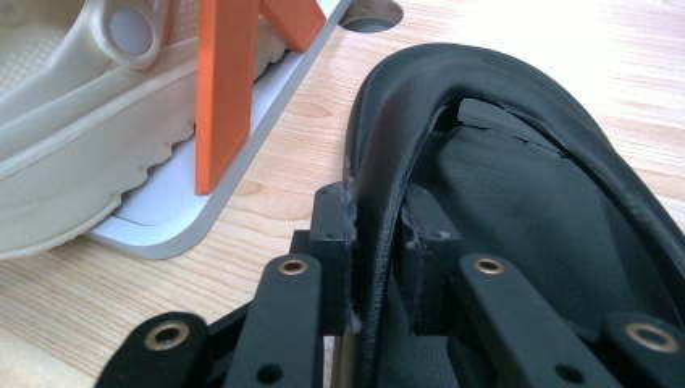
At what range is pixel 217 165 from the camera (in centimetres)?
15.1

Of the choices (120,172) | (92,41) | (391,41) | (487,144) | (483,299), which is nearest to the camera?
(483,299)

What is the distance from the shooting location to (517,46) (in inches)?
8.67

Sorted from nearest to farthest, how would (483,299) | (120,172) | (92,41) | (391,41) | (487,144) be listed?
(483,299)
(92,41)
(120,172)
(487,144)
(391,41)

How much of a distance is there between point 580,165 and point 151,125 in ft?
0.610

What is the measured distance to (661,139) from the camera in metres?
0.172

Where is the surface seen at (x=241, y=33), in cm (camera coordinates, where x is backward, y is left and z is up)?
(-14.3, 4.1, 6.6)

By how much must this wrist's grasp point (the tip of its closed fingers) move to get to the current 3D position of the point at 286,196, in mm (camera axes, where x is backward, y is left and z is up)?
(-53, 35, 5)

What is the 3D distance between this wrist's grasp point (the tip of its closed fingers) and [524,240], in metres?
0.071

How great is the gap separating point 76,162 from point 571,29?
11.09 inches

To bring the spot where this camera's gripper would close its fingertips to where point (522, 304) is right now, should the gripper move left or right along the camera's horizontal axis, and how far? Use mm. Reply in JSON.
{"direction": "right", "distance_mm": 22}

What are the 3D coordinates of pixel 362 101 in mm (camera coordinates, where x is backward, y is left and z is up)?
(-172, -10, 45)

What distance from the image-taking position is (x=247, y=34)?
0.148 meters

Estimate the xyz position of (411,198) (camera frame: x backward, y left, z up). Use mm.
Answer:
(-96, -19, -1)

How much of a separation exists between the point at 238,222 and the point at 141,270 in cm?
4.4

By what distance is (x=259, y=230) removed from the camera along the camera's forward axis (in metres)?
0.156

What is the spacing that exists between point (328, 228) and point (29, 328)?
139 millimetres

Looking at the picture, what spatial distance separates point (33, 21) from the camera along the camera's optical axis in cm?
16.3

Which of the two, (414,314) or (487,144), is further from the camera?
(487,144)

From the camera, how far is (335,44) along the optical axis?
9.15 inches

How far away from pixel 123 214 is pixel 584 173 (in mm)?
210

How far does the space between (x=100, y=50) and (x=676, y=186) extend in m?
0.243

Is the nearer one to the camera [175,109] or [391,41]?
[175,109]

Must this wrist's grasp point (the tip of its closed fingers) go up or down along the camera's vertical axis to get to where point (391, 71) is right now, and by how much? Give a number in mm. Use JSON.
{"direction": "up", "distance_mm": 67}

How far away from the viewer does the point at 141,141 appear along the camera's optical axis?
0.147 metres

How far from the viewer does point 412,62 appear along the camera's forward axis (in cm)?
17.7
